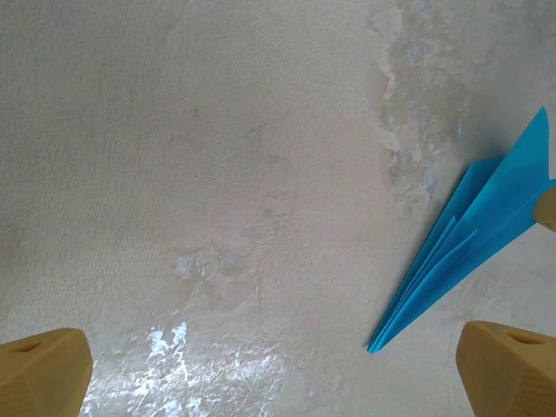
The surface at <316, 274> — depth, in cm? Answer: 18.6 centimeters
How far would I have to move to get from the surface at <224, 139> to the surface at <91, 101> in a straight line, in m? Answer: 0.051 meters
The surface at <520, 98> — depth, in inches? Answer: 11.2 inches
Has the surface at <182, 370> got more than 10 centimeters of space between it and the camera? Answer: yes
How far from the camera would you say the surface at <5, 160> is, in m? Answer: 0.112 meters
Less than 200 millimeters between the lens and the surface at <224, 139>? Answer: yes
